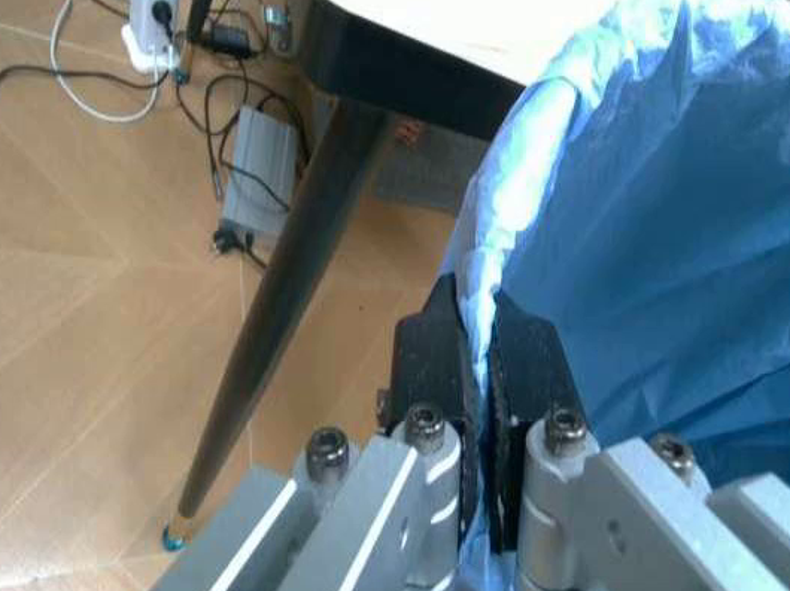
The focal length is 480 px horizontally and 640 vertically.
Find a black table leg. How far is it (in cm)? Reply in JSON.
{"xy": [289, 274], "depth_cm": 42.8}
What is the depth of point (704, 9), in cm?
14.3
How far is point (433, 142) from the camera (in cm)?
127.3
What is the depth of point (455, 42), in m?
0.229
